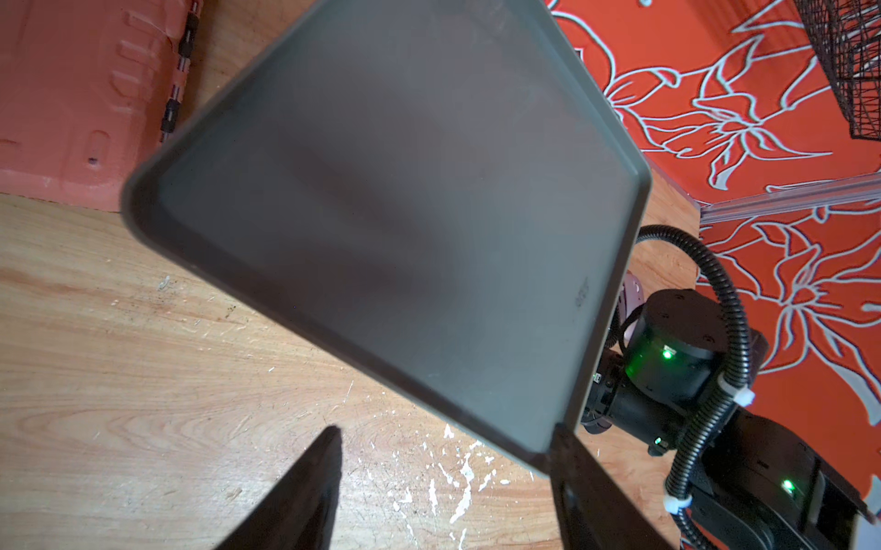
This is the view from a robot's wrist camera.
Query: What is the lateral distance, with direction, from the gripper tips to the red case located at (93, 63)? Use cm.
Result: Left 21.8 cm.
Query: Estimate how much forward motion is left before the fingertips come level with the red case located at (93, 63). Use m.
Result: 0.161 m.
